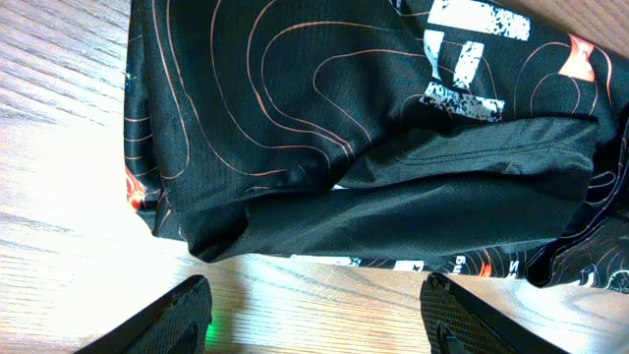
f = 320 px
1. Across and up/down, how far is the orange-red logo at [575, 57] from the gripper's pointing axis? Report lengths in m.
0.142 right and 0.055 up
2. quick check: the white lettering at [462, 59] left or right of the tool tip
right
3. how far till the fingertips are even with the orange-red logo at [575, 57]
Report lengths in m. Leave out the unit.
0.114
